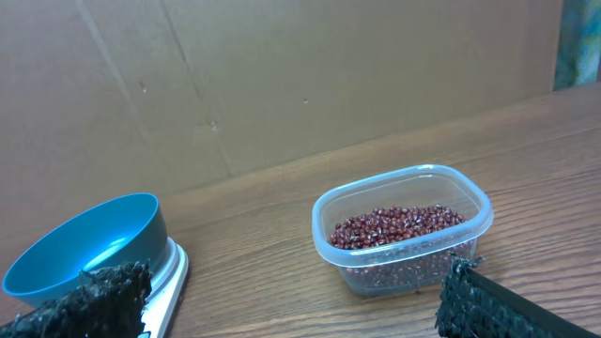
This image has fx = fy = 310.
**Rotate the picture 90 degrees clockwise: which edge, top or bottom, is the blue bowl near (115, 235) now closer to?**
top

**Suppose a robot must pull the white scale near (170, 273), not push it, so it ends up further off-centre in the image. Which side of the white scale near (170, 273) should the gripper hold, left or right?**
left

